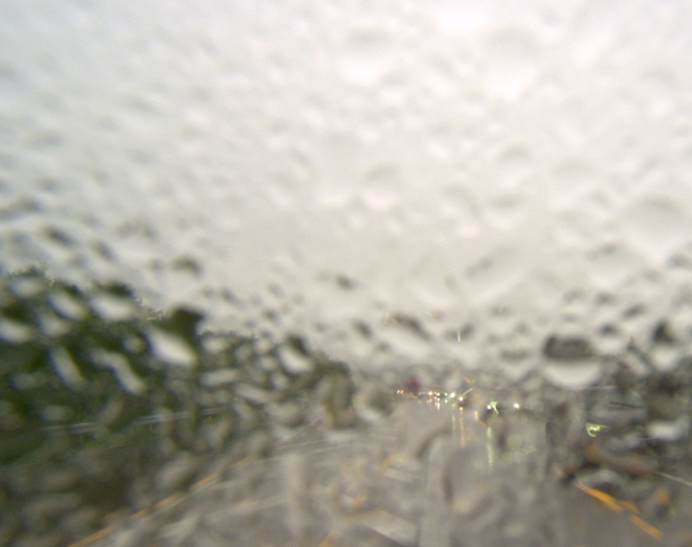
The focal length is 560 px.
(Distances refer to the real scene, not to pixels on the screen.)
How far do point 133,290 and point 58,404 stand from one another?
46.2ft

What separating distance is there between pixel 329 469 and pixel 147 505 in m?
4.28

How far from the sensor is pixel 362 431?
22831 mm

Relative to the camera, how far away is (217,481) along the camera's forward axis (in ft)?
35.8

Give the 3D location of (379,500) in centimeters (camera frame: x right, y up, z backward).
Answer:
(52, -344, -804)

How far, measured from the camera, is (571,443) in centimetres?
1000

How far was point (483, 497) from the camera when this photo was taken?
7988mm

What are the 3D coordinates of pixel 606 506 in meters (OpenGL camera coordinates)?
(3.65, -3.18, -6.84)

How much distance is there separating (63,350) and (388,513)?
73.7 feet

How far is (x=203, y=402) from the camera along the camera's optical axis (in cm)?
4487

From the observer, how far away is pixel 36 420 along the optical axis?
22.1m

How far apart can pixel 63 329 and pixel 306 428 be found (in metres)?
11.1

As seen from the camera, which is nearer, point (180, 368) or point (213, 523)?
point (213, 523)

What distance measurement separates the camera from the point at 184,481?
1102cm

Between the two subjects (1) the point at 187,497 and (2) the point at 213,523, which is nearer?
(2) the point at 213,523

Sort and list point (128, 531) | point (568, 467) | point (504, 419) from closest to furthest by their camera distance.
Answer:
point (128, 531), point (568, 467), point (504, 419)

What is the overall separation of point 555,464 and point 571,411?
1.39 meters

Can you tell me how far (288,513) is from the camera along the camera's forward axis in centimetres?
750

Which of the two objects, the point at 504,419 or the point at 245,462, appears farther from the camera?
the point at 504,419

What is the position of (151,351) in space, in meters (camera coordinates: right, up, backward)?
(-10.42, -4.54, -32.98)

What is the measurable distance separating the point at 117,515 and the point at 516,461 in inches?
317

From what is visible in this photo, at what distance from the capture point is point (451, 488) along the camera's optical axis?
8.79 meters

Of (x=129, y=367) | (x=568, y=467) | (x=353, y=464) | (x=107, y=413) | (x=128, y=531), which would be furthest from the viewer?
(x=129, y=367)
